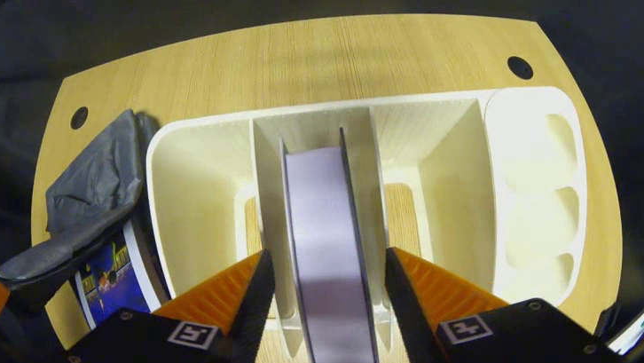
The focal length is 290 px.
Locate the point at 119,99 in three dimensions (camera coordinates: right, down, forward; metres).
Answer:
(-0.383, -0.158, 0.415)

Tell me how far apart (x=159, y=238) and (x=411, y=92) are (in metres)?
0.362

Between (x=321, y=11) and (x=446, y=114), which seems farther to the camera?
(x=321, y=11)

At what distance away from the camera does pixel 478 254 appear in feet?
0.658

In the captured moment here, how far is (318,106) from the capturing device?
17.3 cm

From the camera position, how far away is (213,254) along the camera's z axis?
0.914 ft

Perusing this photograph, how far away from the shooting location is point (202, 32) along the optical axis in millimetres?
411

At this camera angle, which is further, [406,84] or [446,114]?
[406,84]

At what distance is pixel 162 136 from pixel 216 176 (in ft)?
0.367

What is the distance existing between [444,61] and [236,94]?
0.327 metres

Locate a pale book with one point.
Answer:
(332, 242)

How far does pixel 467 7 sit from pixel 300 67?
321 mm

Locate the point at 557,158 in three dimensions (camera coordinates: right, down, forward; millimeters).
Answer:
(195, -12, 176)

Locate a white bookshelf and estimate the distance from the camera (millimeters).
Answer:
[192, 171], 247 millimeters

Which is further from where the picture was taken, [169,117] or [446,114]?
[169,117]

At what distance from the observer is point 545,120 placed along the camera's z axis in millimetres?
174

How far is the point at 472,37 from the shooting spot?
383 mm

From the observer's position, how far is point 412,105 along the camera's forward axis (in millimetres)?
173

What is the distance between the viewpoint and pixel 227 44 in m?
0.416
